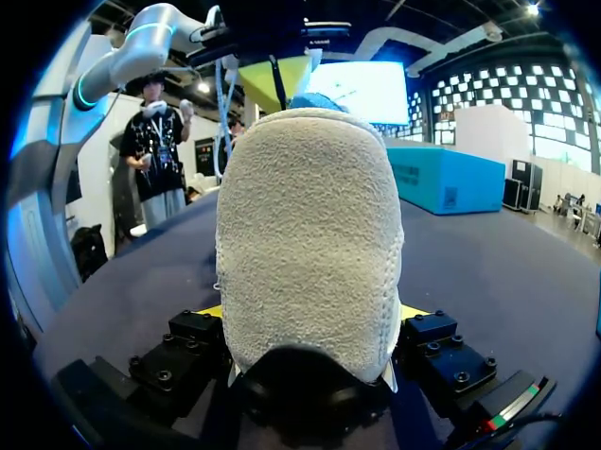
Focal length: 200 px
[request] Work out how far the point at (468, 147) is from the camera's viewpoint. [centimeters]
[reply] That's 340.7 centimeters.
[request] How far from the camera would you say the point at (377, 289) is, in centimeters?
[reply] Approximately 5.3 centimeters.
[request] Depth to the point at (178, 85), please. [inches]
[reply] Looks like 137.8 inches.
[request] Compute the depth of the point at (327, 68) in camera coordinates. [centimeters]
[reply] Around 140.9 centimeters.
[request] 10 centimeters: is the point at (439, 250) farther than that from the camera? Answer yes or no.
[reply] yes
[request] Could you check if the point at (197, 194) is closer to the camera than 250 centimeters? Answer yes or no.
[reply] no
